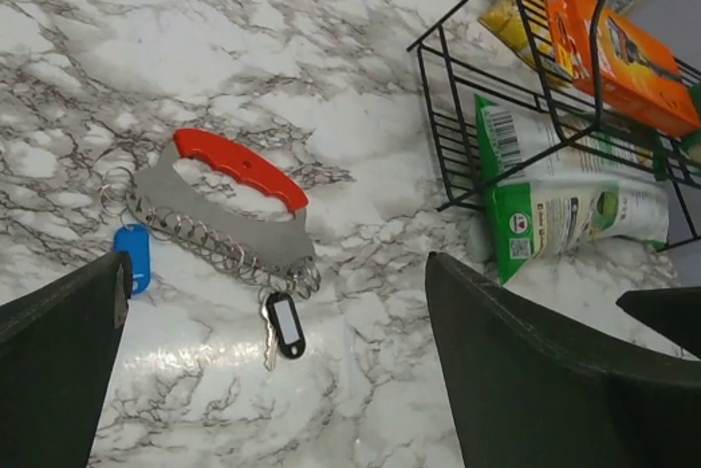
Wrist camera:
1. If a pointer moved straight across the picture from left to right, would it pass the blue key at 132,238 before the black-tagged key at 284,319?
Yes.
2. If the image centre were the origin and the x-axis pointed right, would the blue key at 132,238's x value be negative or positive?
Negative.
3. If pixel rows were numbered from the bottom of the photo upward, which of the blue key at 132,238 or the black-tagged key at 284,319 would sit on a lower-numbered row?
The black-tagged key.
